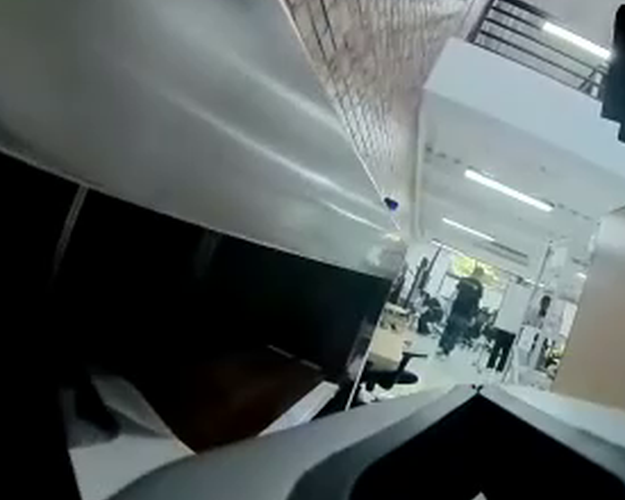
the spot at (x=507, y=64) distance to camera = 2.17 meters
the spot at (x=555, y=130) depth from viewpoint = 2.08 meters
depth at the spot at (x=612, y=164) = 1.93 meters
closer to camera (the spot at (x=332, y=12) vs the spot at (x=401, y=23)) = the spot at (x=332, y=12)
